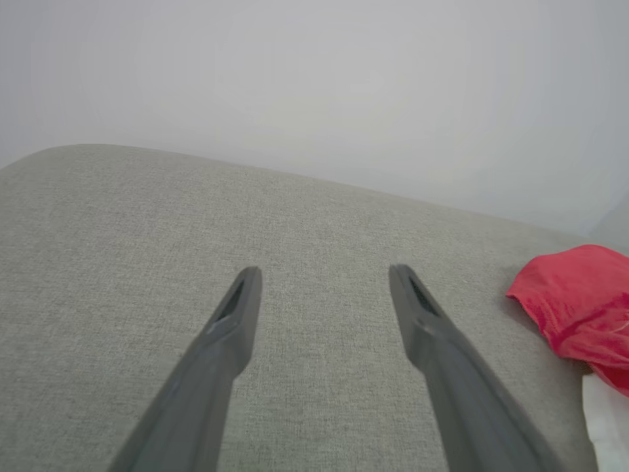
If I drew a straight line from the surface at (234,193) to the garment near (623,322), how long would it be?

Looks like 342 millimeters.

Is the garment near (623,322) less than 500 millimeters out from the lens?

yes

Which sits in front relative to the camera, the surface at (481,425) or the surface at (556,413)?

The surface at (481,425) is closest.

how far away is the surface at (456,91) from the camera in this shot

482 millimeters or so.

Depth to the surface at (234,193), please.

It's 335 millimeters away.

